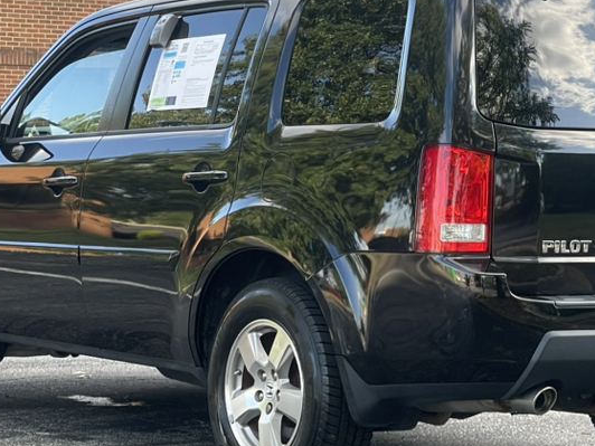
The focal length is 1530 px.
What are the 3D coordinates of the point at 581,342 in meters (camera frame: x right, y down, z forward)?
(0.97, 0.41, 5.19)

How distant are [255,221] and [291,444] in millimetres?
852

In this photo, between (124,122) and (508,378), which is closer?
(508,378)

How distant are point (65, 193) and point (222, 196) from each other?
1.13 m

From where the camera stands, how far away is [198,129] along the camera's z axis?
6285 millimetres

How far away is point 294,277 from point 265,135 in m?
0.57

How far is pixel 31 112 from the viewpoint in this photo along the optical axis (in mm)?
7472

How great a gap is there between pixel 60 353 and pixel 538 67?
2.93 metres

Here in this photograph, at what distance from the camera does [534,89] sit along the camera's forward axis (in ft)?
17.6

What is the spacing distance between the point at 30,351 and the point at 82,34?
61.8 inches

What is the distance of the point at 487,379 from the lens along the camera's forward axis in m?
5.22

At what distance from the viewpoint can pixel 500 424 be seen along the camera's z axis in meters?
7.79

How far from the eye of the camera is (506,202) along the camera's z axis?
5205mm

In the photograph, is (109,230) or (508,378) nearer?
(508,378)

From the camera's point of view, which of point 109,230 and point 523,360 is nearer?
point 523,360

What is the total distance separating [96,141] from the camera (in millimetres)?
6788

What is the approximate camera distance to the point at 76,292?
268 inches

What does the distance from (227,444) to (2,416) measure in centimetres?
219

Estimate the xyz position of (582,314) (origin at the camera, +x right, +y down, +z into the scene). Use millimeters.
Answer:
(978, 315, 5225)

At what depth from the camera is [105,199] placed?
21.7ft

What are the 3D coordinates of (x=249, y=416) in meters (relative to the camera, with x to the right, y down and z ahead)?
(-0.18, 0.75, 5.91)
